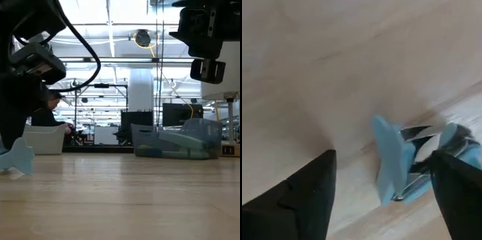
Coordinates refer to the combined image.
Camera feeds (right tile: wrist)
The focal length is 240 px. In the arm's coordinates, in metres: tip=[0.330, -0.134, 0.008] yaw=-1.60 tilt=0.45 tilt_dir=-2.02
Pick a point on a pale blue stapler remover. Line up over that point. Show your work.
Pale blue stapler remover: at (398, 164)
Spot straight below the gripper: (376, 150)
Gap right in the picture ≈ 0.006 m
Gap up in the picture ≈ -0.002 m
Picture right, in the arm's axes = (cos(yaw), sin(yaw)) = (cos(-1.60), sin(-1.60)) = (-0.029, -1.000)
Picture up, in the arm's axes = (-sin(yaw), cos(yaw)) = (1.000, -0.029)
Move = gap right × picture right + gap up × picture up = 0.006 × (-0.029, -1.000) + (-0.002) × (1.000, -0.029) = (-0.002, -0.006) m
New position = tip + move = (0.330, -0.134) + (-0.002, -0.006) = (0.328, -0.140) m
Distance to move = √((-0.002)² + (-0.006)²) = 0.006 m
Lined up before the move (within 0.02 m)? 0.006 < 0.02, so yes
